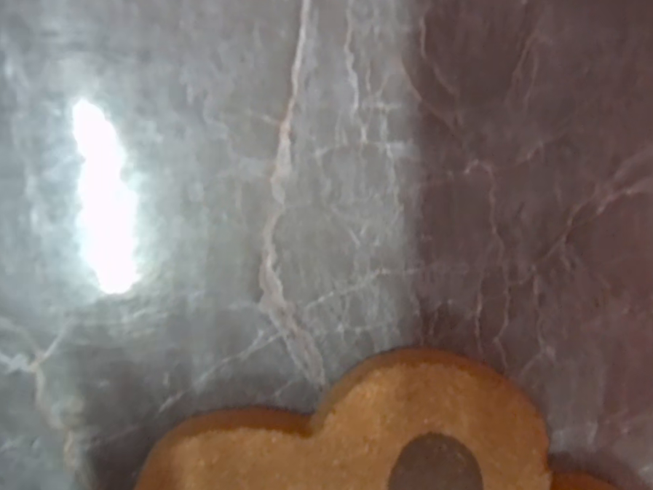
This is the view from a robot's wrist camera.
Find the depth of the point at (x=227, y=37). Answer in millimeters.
I'd say 84 millimeters.

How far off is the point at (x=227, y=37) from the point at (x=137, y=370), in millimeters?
Straight line: 58 millimeters.

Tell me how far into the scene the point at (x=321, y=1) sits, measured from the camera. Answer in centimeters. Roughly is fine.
That's 8 centimeters.

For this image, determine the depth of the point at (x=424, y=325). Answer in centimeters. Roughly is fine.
10 centimeters.

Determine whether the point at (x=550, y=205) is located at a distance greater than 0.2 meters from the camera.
No

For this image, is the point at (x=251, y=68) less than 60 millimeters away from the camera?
No

